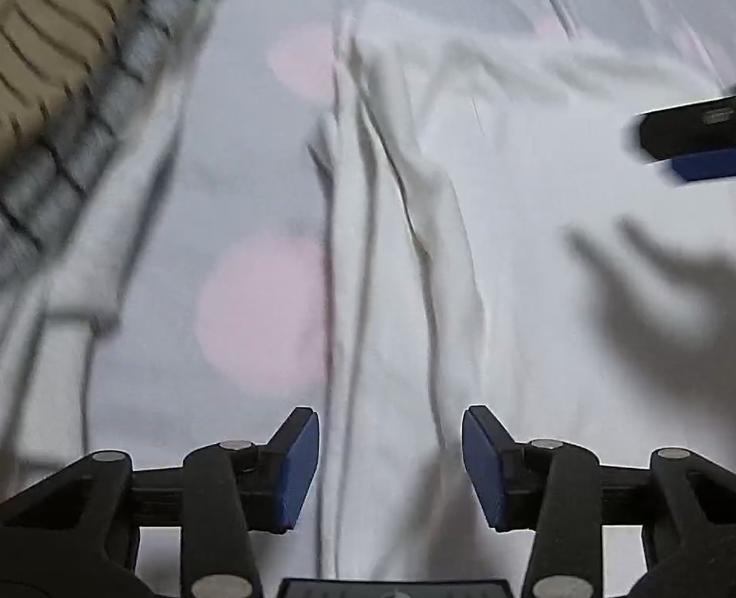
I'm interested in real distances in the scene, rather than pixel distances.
How far is the point at (644, 407) from the point at (30, 205)? approximately 25.9 cm
Along the viewing direction, how far away is the point at (548, 265)? approximately 26.1 cm
Which is closer to where the photo was taken from, the point at (540, 33) or the point at (666, 26)? the point at (540, 33)
Along the viewing direction, how far away is the point at (30, 205)? approximately 16.3 cm
